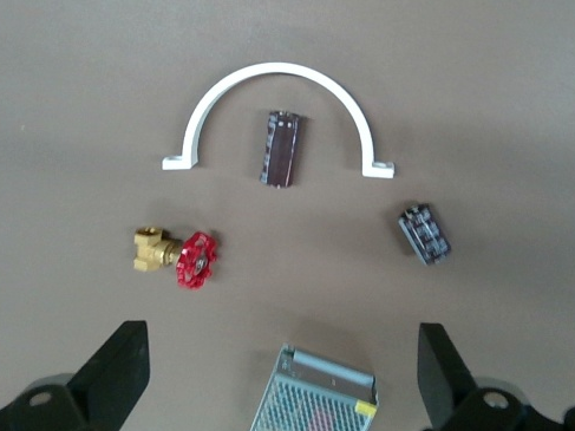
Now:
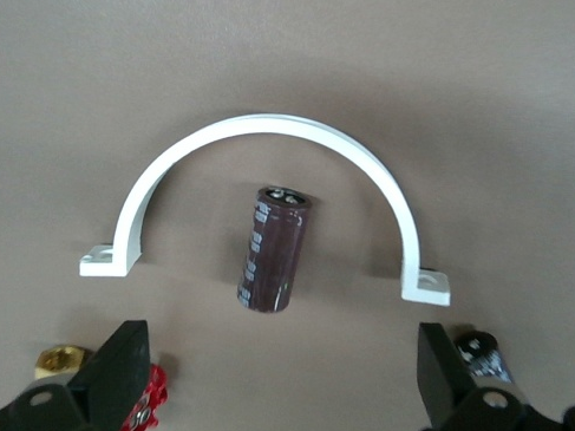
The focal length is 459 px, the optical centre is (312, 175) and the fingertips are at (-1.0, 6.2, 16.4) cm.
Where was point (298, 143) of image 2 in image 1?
[292, 81]
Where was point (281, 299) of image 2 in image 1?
[287, 178]
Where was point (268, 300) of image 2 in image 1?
[279, 178]
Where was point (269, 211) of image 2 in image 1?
[277, 121]
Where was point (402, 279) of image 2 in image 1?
[362, 164]
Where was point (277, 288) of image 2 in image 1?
[284, 170]
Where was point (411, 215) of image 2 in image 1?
[367, 124]
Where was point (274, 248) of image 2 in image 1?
[281, 143]
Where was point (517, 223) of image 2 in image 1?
[438, 127]
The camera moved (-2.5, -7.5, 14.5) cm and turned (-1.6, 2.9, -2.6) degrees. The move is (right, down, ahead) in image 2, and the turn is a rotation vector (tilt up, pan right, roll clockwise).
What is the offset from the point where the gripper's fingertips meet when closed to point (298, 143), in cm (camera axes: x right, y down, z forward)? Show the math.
Match in image 1: (292, 81)
Lens distortion: small
Without the rotation = (292, 81) rotated by (1.6, -2.9, 2.6) degrees = (273, 66)
Parallax in y = 66 − 143 = -77 px
Pixels from centre = 66 − 175 = -109 px
Depth = (focal length × move down − pixels from centre × move ahead) ÷ parallax = (459 × (-7.5) − (-109) × 14.5) ÷ (-77) = (-3442.5 − (-1580.5)) ÷ (-77) = -1862 ÷ (-77) = 24.2 cm
Right of the camera = (x − centre x) × depth ÷ focal length = (298 − 312) × 24.2 ÷ 459 = -0.7 cm
Down from the camera = (y − centre y) × depth ÷ focal length = (143 − 175) × 24.2 ÷ 459 = -1.7 cm
From the fingertips = (right, down, depth) − fingertips = (-0.7, -1.7, 24.2) − (-1.0, 6.2, 16.4) = (0.3, -7.9, 7.8) cm
Between the fingers? no
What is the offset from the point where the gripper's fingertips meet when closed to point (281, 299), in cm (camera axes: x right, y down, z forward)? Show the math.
Match in image 1: (287, 178)
Lens distortion: small
Without the rotation = (287, 178) rotated by (1.6, -2.9, 2.6) degrees = (264, 163)
Parallax in y = 163 − 299 = -136 px
Pixels from centre = 163 − 175 = -12 px
Depth = (focal length × move down − pixels from centre × move ahead) ÷ parallax = (459 × (-7.5) − (-12) × 14.5) ÷ (-136) = (-3442.5 − (-174)) ÷ (-136) = -3268.5 ÷ (-136) = 24.0 cm
Right of the camera = (x − centre x) × depth ÷ focal length = (281 − 312) × 24.0 ÷ 459 = -1.6 cm
Down from the camera = (y − centre y) × depth ÷ focal length = (299 − 175) × 24.0 ÷ 459 = 6.5 cm
From the fingertips = (right, down, depth) − fingertips = (-1.6, 6.5, 24.0) − (-1.0, 6.2, 16.4) = (-0.6, 0.3, 7.6) cm
Between the fingers? no
